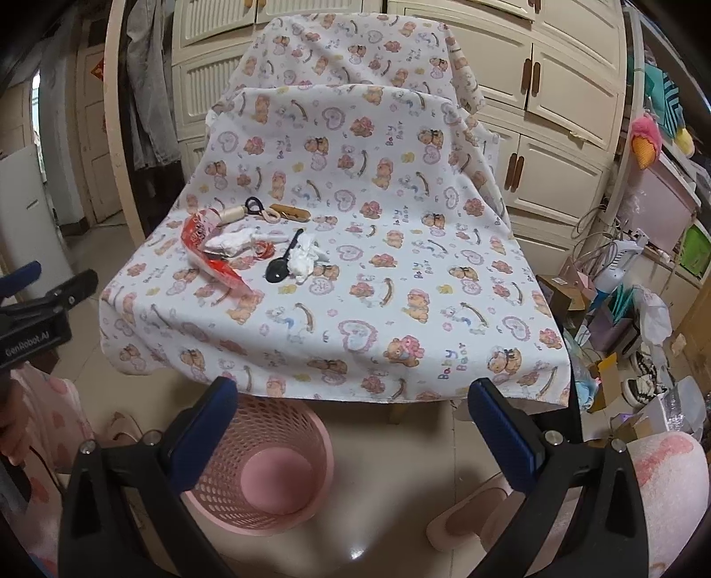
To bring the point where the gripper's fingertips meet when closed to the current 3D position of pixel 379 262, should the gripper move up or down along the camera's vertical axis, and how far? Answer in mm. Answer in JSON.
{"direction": "up", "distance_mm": 79}

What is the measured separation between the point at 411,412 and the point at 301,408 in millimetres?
322

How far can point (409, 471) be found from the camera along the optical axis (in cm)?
49.0

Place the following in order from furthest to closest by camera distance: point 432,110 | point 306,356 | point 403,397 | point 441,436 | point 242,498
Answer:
point 441,436 > point 242,498 > point 432,110 > point 403,397 > point 306,356

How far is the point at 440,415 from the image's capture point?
593 mm

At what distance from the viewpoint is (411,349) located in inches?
8.70

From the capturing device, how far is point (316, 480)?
445 millimetres

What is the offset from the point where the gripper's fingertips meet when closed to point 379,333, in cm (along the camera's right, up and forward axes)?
(2.1, 0.8, 10.1)

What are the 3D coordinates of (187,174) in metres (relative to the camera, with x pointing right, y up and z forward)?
(-0.497, 0.376, 0.643)

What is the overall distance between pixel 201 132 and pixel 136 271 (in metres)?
0.514

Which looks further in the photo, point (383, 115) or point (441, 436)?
point (441, 436)

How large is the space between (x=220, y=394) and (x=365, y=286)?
0.206 meters

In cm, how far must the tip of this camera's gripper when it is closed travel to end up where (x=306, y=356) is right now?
11.4

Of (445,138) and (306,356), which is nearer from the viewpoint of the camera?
(306,356)

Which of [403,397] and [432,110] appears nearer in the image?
[403,397]

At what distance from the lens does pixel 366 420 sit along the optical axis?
1.907ft

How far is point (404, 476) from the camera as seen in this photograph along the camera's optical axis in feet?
1.583

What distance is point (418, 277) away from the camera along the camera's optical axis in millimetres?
297

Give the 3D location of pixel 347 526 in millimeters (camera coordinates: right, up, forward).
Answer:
(-12, -441, 396)

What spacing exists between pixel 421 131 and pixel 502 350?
11.87 inches

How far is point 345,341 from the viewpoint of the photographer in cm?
22.5

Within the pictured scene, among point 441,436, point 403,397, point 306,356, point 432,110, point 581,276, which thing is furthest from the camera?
point 581,276

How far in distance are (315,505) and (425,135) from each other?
0.520 m

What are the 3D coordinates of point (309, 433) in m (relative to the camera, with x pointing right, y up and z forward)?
(-0.072, -0.218, 0.404)

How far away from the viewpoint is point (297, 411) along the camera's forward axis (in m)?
0.401

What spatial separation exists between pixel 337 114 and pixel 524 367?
387 millimetres

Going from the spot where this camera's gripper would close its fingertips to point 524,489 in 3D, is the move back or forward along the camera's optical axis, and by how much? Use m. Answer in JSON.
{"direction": "back", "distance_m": 0.074}
